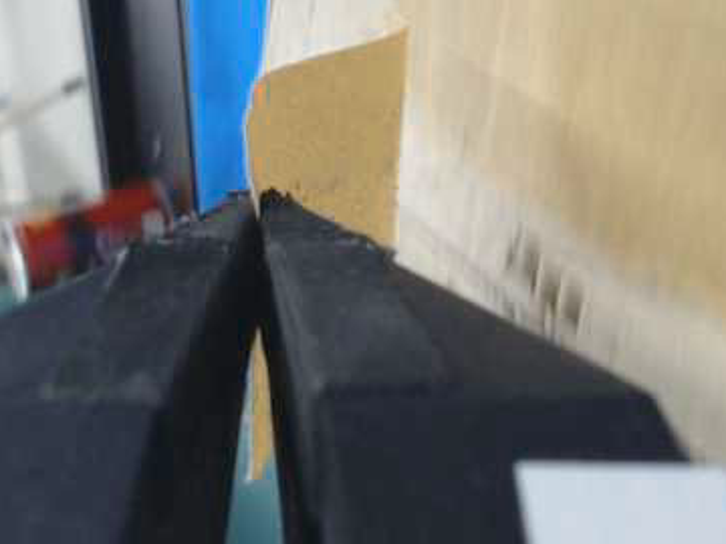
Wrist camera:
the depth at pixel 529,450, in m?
0.073 m
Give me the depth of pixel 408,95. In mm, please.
244 mm
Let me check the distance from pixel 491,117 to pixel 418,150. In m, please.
0.028 m
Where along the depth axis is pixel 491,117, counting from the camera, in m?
0.221 m
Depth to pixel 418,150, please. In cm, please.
24.7 cm
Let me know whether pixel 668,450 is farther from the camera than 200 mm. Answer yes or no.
No
